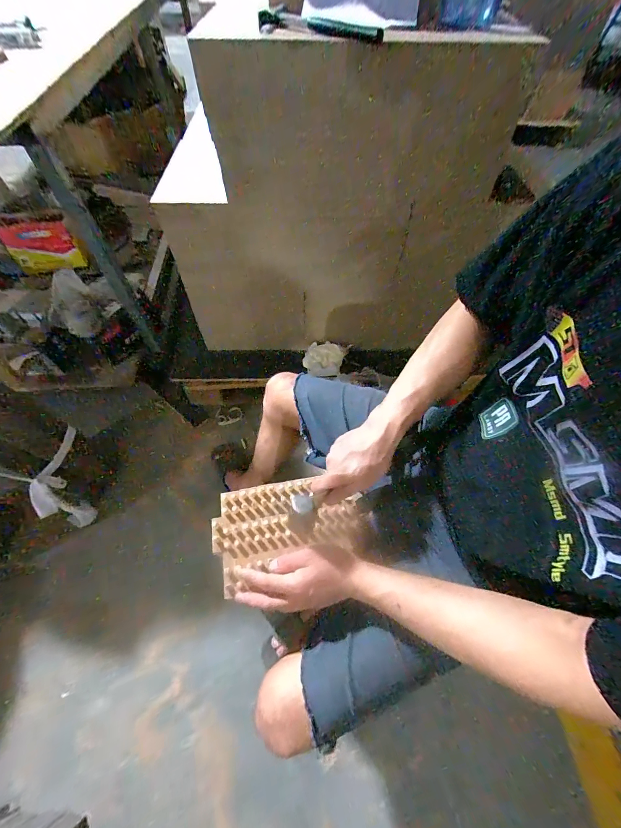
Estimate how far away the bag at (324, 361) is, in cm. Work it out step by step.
Edge pixels: (302, 359), (343, 359)
Real size: about 13.9 cm
Size in the image = 343 - 302 = 41 px
Focal length: about 320 px
Distance from the camera = focal length * real size / size in the image = 320 * 13.9 / 41 = 108.5 cm
